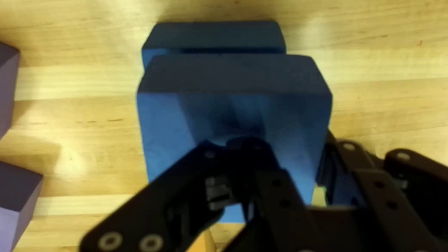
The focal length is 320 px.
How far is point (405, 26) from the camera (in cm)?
18.7
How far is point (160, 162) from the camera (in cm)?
14.0
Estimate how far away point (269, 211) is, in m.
0.083
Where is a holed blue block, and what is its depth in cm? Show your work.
Position in the image: (213, 96)
Edges: (137, 105), (327, 132)
Apparent span = sqrt((327 - 137)**2 + (132 - 105)**2) = 192 px
Physical span ~ 7.7 cm
Depth = focal length * physical span / apparent span = 320 * 7.7 / 192 = 12.8 cm
